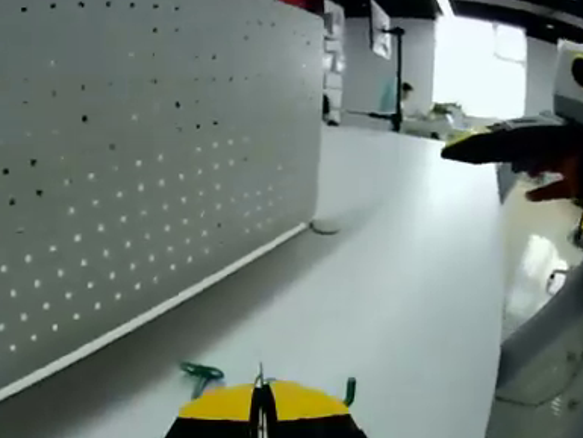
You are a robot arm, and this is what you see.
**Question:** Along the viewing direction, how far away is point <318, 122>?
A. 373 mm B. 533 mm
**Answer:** B. 533 mm

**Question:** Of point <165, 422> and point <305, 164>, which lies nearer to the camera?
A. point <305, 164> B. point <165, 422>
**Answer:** B. point <165, 422>

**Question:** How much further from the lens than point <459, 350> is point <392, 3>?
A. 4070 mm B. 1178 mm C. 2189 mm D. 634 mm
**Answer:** A. 4070 mm

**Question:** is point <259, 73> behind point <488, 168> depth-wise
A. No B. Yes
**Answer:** A. No

